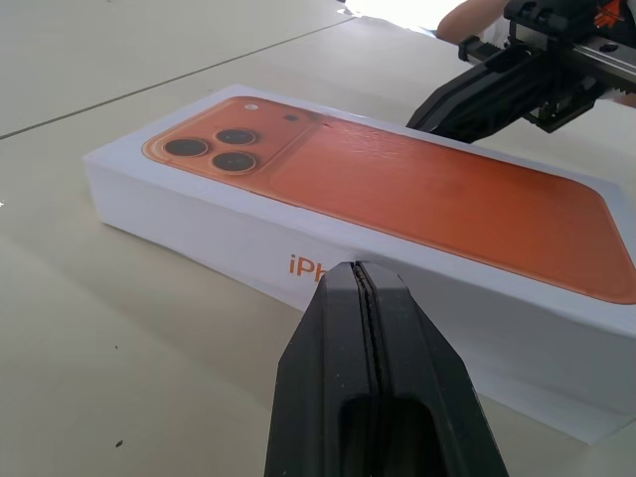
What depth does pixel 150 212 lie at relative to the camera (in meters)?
0.131

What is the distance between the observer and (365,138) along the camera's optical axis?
0.163m

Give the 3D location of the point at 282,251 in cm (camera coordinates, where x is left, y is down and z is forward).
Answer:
(1.1, 0.3, 11.8)

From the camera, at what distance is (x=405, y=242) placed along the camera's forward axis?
110 millimetres

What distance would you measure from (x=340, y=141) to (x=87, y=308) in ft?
0.352

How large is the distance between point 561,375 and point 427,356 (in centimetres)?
6.6

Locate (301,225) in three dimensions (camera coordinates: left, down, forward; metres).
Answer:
(0.005, -0.004, 0.112)

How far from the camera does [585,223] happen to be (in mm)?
132

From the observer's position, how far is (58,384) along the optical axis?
97 mm

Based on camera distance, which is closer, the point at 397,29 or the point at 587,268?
the point at 587,268

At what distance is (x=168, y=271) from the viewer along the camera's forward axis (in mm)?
133

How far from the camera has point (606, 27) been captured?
16.4cm

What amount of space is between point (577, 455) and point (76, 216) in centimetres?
18.5

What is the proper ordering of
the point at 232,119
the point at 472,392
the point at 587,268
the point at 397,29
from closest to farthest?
the point at 472,392 < the point at 587,268 < the point at 232,119 < the point at 397,29

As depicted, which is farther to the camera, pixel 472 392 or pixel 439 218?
pixel 439 218

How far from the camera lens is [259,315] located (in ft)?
0.418

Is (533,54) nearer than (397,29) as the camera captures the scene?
Yes

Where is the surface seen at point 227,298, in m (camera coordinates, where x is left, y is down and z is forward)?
(0.030, 0.019, 0.130)

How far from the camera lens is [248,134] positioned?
0.511 feet

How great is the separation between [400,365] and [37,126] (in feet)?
0.685

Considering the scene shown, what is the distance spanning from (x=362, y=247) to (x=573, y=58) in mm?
140

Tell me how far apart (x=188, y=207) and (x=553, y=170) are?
14.2cm

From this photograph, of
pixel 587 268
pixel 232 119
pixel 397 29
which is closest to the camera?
pixel 587 268
